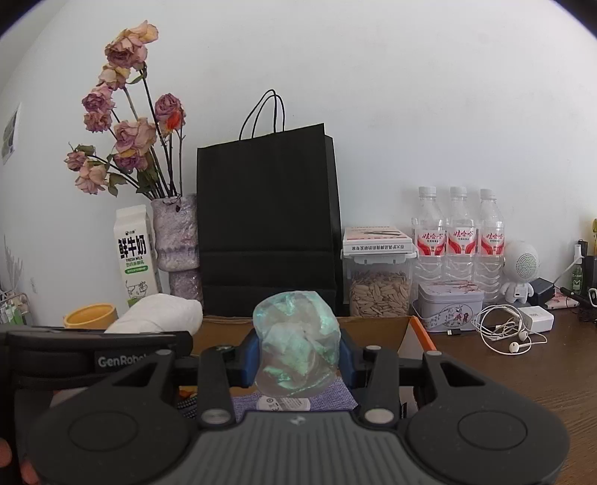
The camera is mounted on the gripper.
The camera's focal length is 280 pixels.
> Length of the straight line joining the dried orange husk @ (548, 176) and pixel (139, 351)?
Not in frame.
> Locate a seed jar and estimate the distance from the camera (cm).
(379, 287), 41.5 centimetres
> Tell me the distance from the viewpoint to pixel (67, 292).
86.1 centimetres.
> Give me the direct distance from pixel (518, 223) to pixel (455, 313).
26.7 centimetres.
> Point to any box, then give the depth in cm.
(373, 328), 30.7 centimetres
